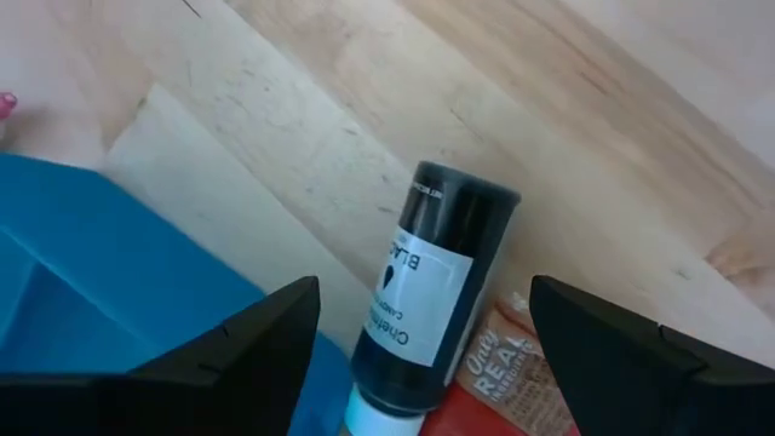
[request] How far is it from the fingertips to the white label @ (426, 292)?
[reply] Estimated at 0.4 inches.
